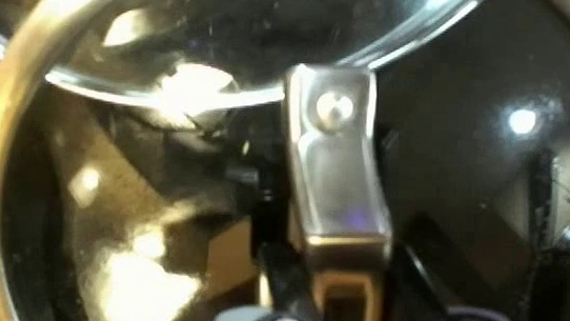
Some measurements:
The distance between the camera and the spot at <270, 269> comes out to 15 cm.
From where the picture was taken, the spot at <157, 94> is about 19 cm away.
Measured from the camera, the spot at <352, 261> is 15 cm away.
The nearer to the camera, of the spot at <201, 127> and the spot at <325, 161>, is the spot at <325, 161>.
